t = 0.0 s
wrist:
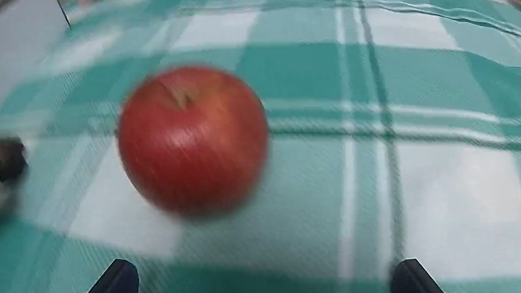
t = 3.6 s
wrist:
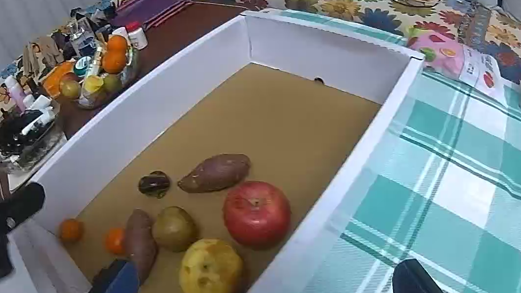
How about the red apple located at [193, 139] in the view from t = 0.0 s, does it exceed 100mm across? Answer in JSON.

{"result": false}

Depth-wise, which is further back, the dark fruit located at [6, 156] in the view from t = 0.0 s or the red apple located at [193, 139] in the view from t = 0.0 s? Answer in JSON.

{"result": "dark fruit"}

